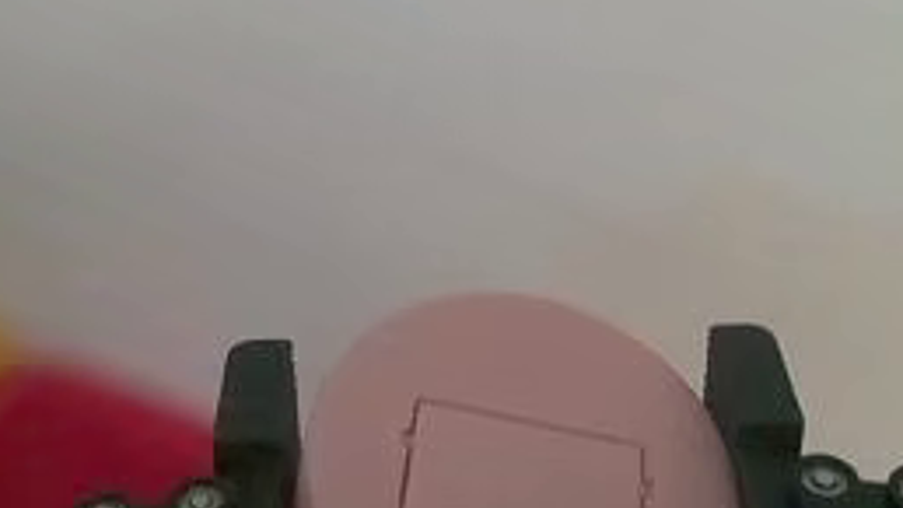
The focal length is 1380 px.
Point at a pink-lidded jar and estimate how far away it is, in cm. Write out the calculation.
Position in the image: (495, 481)
Edge pixels: (306, 481), (733, 481)
Span in the image = 733 - 306 = 427 px
Actual span ≈ 4.4 cm
Depth = focal length * actual span / span in the image = 1380 * 4.4 / 427 = 14.2 cm
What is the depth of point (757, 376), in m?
0.150
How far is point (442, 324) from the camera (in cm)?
14.8
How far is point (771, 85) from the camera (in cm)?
26.7
